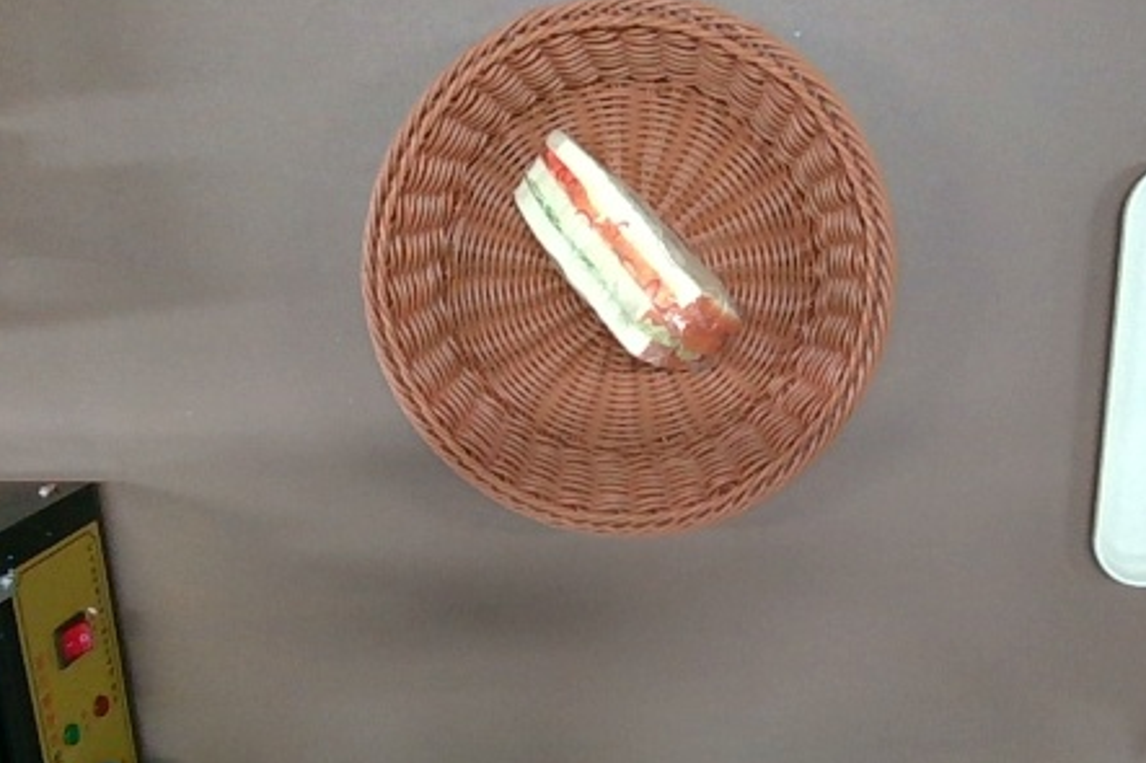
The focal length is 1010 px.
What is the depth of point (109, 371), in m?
0.630
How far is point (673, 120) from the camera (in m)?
0.567
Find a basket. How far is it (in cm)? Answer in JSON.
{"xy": [461, 373], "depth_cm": 60.6}
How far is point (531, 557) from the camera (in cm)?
65.9
